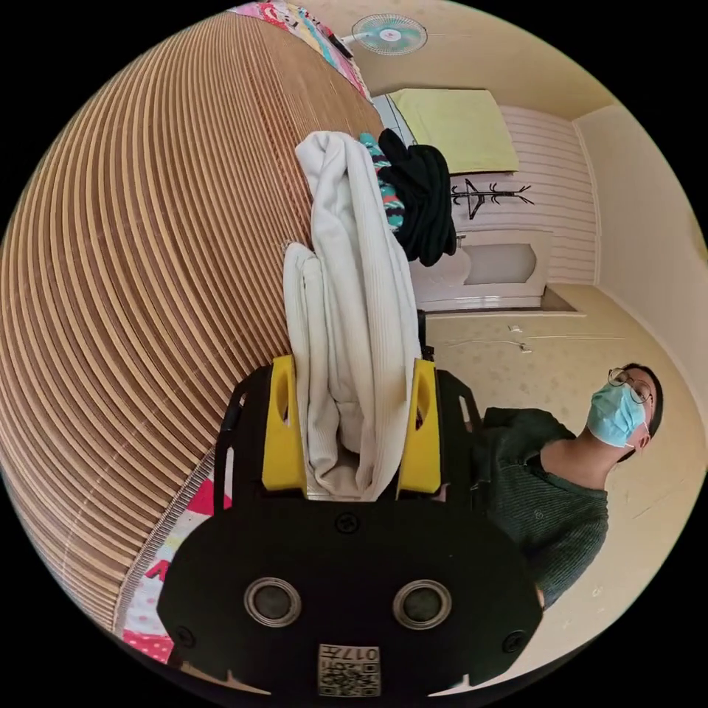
does the surface at (429, 228) exceed 90 cm in distance from the camera
Answer yes or no.
Answer:
No.
In three-dimensional space, how far apart are the black garment seen at (425, 198) and the surface at (429, 228) in centimeters? Round it.
Answer:
10
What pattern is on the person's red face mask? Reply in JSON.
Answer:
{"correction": "The face mask is light blue, not red.", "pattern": "none visible"}
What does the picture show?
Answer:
A fisheye view of a gripper with yellow jaws around a folded white ribbed cloth on a striped brown surface, with dark and patterned fabric beyond it and a masked person to the right in a room.
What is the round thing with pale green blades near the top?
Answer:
It is an electric fan.
Assess if the surface at (501, 267) is at a larger distance from the camera than the black garment seen at (425, 198). Answer yes or no.
Answer:
Yes.
Estimate depth: the surface at (214, 290). In centimeters, please. Round it.
Answer:
10
